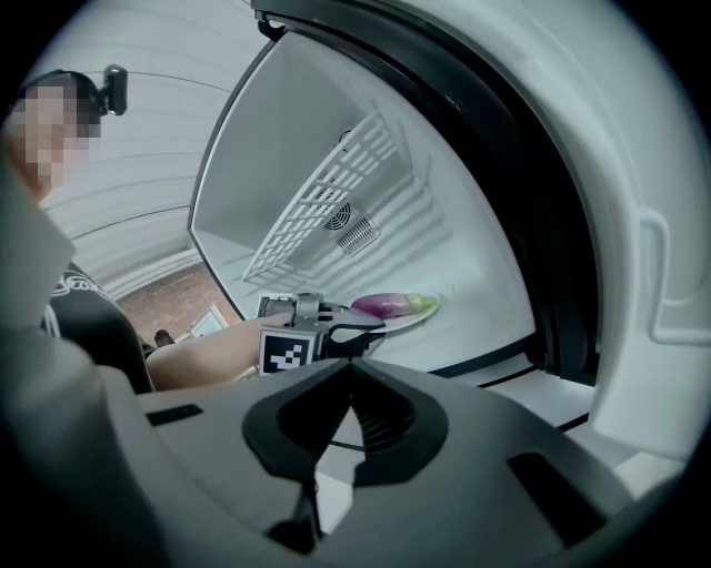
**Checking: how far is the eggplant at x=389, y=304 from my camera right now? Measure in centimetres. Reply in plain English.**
The camera sees the eggplant at x=389, y=304 at a depth of 27.6 centimetres.

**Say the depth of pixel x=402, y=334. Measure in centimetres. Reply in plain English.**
From the viewpoint of this photo, pixel x=402, y=334 is 25.7 centimetres away.

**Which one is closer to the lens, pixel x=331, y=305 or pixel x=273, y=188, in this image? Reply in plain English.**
Weighing pixel x=331, y=305 against pixel x=273, y=188 for camera distance, the nearer is pixel x=331, y=305.

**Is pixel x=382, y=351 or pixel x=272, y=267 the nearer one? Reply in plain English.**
Of pixel x=272, y=267 and pixel x=382, y=351, the one nearer the lens is pixel x=382, y=351.

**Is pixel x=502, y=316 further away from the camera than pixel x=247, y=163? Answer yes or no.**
No

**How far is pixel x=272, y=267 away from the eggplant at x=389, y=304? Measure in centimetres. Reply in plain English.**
As the crow flies, pixel x=272, y=267 to the eggplant at x=389, y=304 is 28.8 centimetres.

